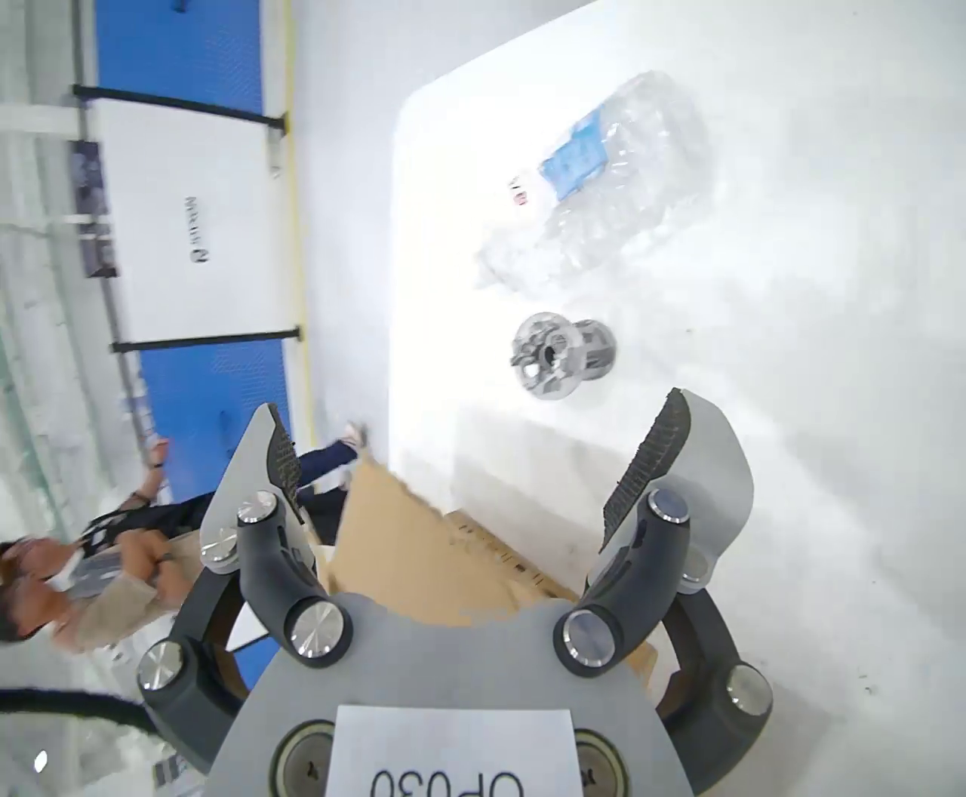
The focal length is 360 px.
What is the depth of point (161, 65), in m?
1.947
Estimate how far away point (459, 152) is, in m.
0.339
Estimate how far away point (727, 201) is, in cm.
18.3
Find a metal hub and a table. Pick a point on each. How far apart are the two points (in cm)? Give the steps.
Metal hub: pixel (562, 353), depth: about 21.9 cm
Table: pixel (832, 303), depth: about 15.5 cm
Gap across the image: about 11.9 cm
Depth gap = 21.9 - 15.5 = 6.4 cm
Distance = sqrt(gap across the image^2 + depth gap^2) = sqrt(11.9^2 + 6.4^2) = 13.5 cm
